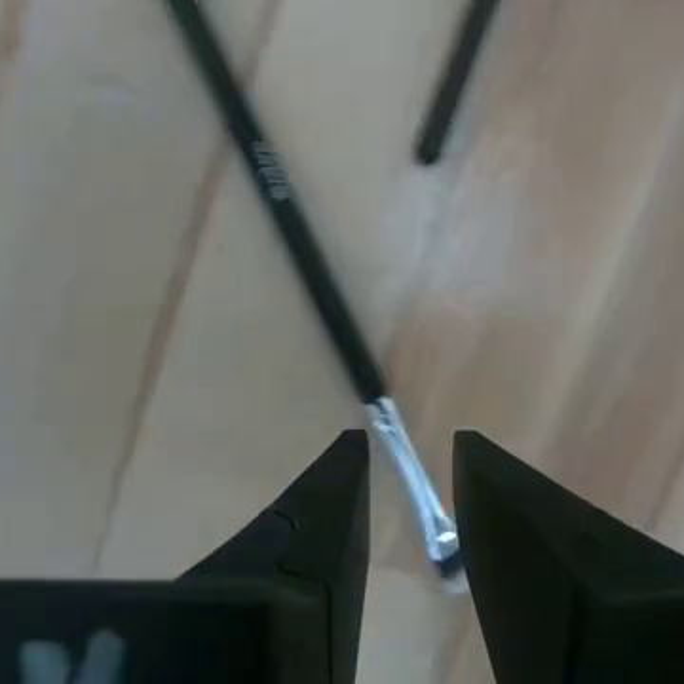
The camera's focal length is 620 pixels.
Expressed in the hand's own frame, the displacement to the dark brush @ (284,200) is 1.0 in left, 1.5 in up and 1.2 in forward.
